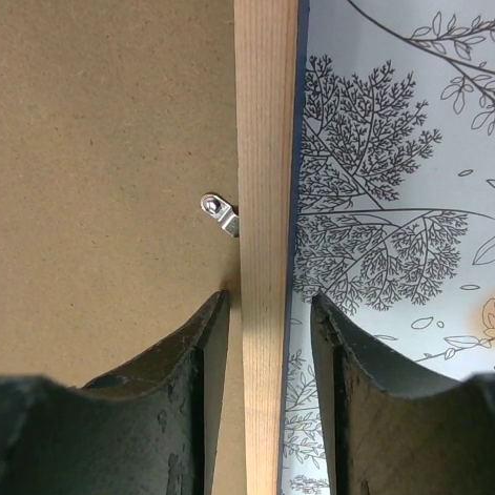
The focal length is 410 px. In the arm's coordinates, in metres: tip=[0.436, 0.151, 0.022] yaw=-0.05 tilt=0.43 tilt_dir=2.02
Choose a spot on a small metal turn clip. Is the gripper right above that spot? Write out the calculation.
Small metal turn clip: at (214, 205)
Going straight down, the gripper lands at: (269, 299)
Error right in the picture ≈ -0.020 m
Error up in the picture ≈ 0.034 m
Picture right, in the arm's axes = (cos(yaw), sin(yaw)) = (cos(-0.05), sin(-0.05)) = (0.999, -0.050)
Picture up, in the arm's axes = (-sin(yaw), cos(yaw)) = (0.050, 0.999)
Move = error right × picture right + error up × picture up = -0.020 × (0.999, -0.050) + 0.034 × (0.050, 0.999) = (-0.018, 0.035) m
Target = tip + move = (0.436, 0.151) + (-0.018, 0.035) = (0.418, 0.186) m
Length of the move = √((-0.018)² + 0.035²) = 0.039 m
Lined up (within 0.02 m)? 0.039 ≥ 0.02, so no
